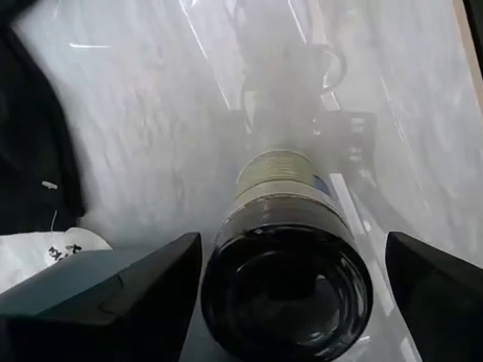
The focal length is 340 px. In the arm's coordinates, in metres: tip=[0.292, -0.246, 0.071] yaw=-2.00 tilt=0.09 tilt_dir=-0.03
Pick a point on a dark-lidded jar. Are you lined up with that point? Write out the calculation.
Dark-lidded jar: at (280, 188)
Where the gripper would land: (297, 249)
Offset right in the picture ≈ -0.006 m
Offset up in the picture ≈ 0.018 m
Picture right, in the arm's axes = (cos(yaw), sin(yaw)) = (cos(-2.00), sin(-2.00)) = (-0.416, -0.909)
Picture up, in the arm's axes = (-sin(yaw), cos(yaw)) = (0.909, -0.416)
Move = offset right × picture right + offset up × picture up = -0.006 × (-0.416, -0.909) + 0.018 × (0.909, -0.416) = (0.019, -0.002) m
New position = tip + move = (0.292, -0.246) + (0.019, -0.002) = (0.311, -0.248) m
Length of the move = √(0.019² + (-0.002)²) = 0.019 m
Lined up (within 0.02 m)? 0.019 < 0.02, so yes
